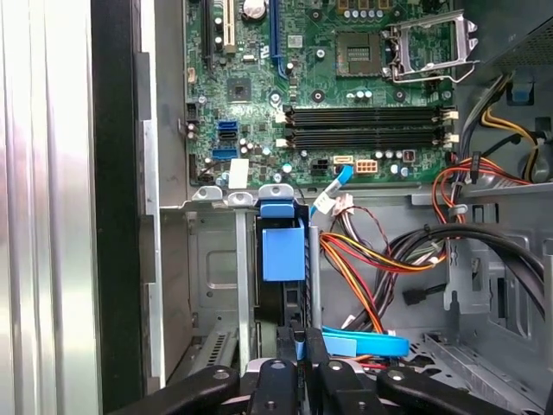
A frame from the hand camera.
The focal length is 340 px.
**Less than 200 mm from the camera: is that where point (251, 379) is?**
yes

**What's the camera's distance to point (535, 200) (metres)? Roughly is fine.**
0.22 m

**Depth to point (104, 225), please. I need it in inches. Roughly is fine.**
6 in

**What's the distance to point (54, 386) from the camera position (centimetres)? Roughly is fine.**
33 cm

